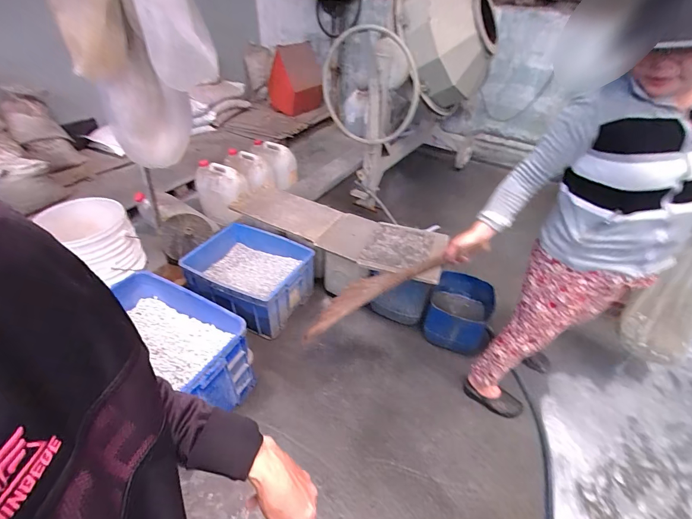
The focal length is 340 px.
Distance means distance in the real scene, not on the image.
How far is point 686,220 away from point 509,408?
942mm

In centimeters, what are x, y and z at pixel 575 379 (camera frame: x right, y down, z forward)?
(109.2, 57.2, 163.2)

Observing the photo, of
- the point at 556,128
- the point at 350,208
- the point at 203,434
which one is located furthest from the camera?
the point at 350,208

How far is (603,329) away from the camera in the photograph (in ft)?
5.972

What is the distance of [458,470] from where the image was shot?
128.0cm

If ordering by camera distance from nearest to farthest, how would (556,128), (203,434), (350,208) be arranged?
(203,434) → (556,128) → (350,208)

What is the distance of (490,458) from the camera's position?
4.349 feet

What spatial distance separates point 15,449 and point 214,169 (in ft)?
7.504

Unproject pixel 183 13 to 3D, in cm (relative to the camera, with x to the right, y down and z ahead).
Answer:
(-55.6, -83.8, 116.8)

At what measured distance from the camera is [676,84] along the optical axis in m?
0.771

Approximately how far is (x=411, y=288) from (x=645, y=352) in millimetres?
1012

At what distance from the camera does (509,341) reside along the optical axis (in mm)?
1255

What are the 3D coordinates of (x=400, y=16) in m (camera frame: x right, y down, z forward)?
(0.354, -1.580, 2.226)

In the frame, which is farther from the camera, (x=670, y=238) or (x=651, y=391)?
(x=651, y=391)

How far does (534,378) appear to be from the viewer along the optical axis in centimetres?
159.0

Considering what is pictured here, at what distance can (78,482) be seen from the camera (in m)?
0.177

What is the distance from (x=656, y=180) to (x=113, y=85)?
1742 millimetres

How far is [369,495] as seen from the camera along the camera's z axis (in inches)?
46.83

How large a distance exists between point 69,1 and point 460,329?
1.888 meters

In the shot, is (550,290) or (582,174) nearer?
(582,174)

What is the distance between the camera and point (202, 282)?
1.588m

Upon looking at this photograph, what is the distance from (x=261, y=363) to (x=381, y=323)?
24.41 inches
